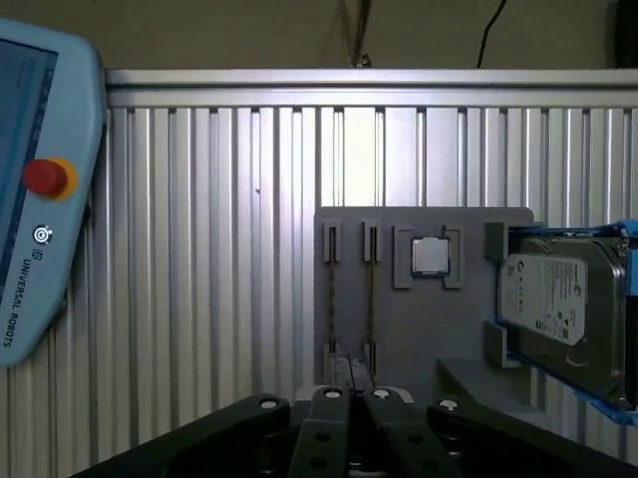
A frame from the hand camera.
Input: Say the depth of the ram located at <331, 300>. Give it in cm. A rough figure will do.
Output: That's 37 centimetres.
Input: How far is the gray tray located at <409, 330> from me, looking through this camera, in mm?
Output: I'd estimate 371 millimetres.
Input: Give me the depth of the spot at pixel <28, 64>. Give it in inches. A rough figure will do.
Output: It's about 13 inches away.
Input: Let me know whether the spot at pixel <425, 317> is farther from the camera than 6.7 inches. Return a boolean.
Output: true
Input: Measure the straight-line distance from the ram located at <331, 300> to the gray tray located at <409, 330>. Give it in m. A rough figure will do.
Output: I'd say 0.08 metres.
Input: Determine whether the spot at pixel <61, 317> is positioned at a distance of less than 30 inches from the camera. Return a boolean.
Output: true
